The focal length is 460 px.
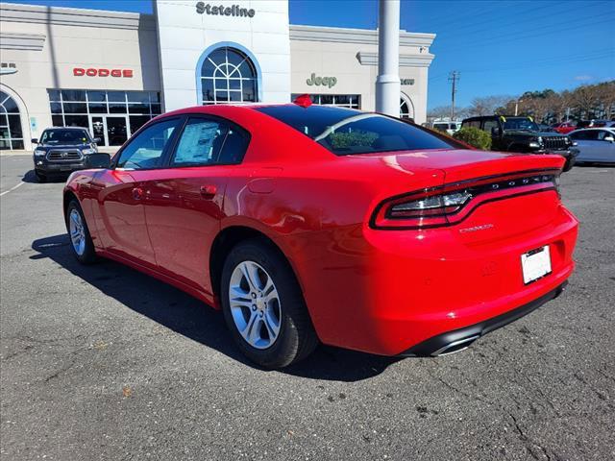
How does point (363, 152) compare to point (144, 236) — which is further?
point (144, 236)

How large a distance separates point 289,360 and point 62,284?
2942 mm

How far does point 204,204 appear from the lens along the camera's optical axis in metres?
2.91

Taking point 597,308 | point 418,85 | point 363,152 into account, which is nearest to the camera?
point 363,152

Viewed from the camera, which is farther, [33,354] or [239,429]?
[33,354]

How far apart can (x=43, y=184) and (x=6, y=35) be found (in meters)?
21.2

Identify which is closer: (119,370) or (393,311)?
(393,311)

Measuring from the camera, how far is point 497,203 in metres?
2.28

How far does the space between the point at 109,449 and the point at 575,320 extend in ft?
10.2

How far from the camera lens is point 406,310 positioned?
6.79ft

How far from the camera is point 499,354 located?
9.46 ft

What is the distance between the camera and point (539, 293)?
243 cm

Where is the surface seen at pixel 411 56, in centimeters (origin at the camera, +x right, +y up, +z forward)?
(875, 1463, 3894)

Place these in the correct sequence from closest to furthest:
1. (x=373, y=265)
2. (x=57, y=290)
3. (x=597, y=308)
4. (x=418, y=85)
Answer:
(x=373, y=265)
(x=597, y=308)
(x=57, y=290)
(x=418, y=85)

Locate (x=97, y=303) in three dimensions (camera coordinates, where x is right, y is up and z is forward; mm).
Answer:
(-1783, -624, 3941)

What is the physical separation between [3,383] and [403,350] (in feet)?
7.65

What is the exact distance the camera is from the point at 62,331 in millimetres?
3418

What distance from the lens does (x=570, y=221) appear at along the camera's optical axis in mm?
2783

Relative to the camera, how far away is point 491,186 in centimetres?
227

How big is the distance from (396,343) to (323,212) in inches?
27.3

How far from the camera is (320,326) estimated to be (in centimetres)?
236

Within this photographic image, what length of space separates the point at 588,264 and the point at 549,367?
243 cm

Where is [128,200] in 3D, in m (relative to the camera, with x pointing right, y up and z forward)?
(-1.46, 0.25, 3.78)
